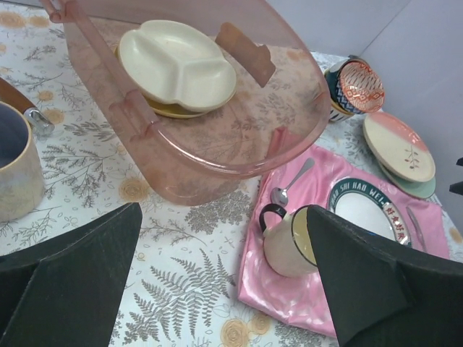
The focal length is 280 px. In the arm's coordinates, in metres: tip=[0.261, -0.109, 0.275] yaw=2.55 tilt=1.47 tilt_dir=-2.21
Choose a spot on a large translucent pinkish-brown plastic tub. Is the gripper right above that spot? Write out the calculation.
Large translucent pinkish-brown plastic tub: at (193, 160)
Going straight down, the gripper lands at: (141, 294)
Offset right in the image ≈ 0.007 m
Offset up in the image ≈ 0.095 m
Image right, in the arm's axes = (cos(yaw), sin(yaw)) = (cos(2.55), sin(2.55)) = (-0.830, 0.558)
Image up, in the arm's axes = (-sin(yaw), cos(yaw)) = (-0.558, -0.830)
Move = offset right × image right + offset up × image up = 0.007 × (-0.830, 0.558) + 0.095 × (-0.558, -0.830) = (-0.059, -0.075) m
Target = tip + move = (0.261, -0.109) + (-0.059, -0.075) = (0.202, -0.184) m
Length of the move = √((-0.059)² + (-0.075)²) = 0.095 m
Lined up (within 0.02 m)? 0.095 ≥ 0.02, so no
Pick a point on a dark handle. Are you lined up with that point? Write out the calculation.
Dark handle: at (272, 207)
Going straight down, the gripper lands at: (141, 294)
Offset right in the image ≈ 0.148 m
Offset up in the image ≈ 0.113 m
Image right, in the arm's axes = (cos(yaw), sin(yaw)) = (cos(2.55), sin(2.55)) = (-0.830, 0.558)
Image up, in the arm's axes = (-sin(yaw), cos(yaw)) = (-0.558, -0.830)
Move = offset right × image right + offset up × image up = 0.148 × (-0.830, 0.558) + 0.113 × (-0.558, -0.830) = (-0.186, -0.011) m
Target = tip + move = (0.261, -0.109) + (-0.186, -0.011) = (0.075, -0.120) m
Length of the move = √((-0.186)² + (-0.011)²) = 0.186 m
Lined up (within 0.02 m)? 0.186 ≥ 0.02, so no
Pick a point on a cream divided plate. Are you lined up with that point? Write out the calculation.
Cream divided plate: at (174, 63)
Going straight down, the gripper lands at: (141, 294)
Offset right in the image ≈ -0.014 m, after correcting for the viewing angle (in raw pixels, the point is right of the landing spot)
Offset up in the image ≈ 0.364 m
Image right, in the arm's axes = (cos(yaw), sin(yaw)) = (cos(2.55), sin(2.55)) = (-0.830, 0.558)
Image up, in the arm's axes = (-sin(yaw), cos(yaw)) = (-0.558, -0.830)
Move = offset right × image right + offset up × image up = -0.014 × (-0.830, 0.558) + 0.364 × (-0.558, -0.830) = (-0.191, -0.310) m
Target = tip + move = (0.261, -0.109) + (-0.191, -0.310) = (0.070, -0.419) m
Length of the move = √((-0.191)² + (-0.310)²) = 0.364 m
Lined up (within 0.02 m)? 0.364 ≥ 0.02, so no
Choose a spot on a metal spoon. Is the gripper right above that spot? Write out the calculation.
Metal spoon: at (278, 195)
Going straight down, the gripper lands at: (141, 294)
Offset right in the image ≈ 0.197 m
Offset up in the image ≈ 0.169 m
Image right, in the arm's axes = (cos(yaw), sin(yaw)) = (cos(2.55), sin(2.55)) = (-0.830, 0.558)
Image up, in the arm's axes = (-sin(yaw), cos(yaw)) = (-0.558, -0.830)
Move = offset right × image right + offset up × image up = 0.197 × (-0.830, 0.558) + 0.169 × (-0.558, -0.830) = (-0.258, -0.030) m
Target = tip + move = (0.261, -0.109) + (-0.258, -0.030) = (0.003, -0.139) m
Length of the move = √((-0.258)² + (-0.030)²) = 0.260 m
Lined up (within 0.02 m)? 0.260 ≥ 0.02, so no
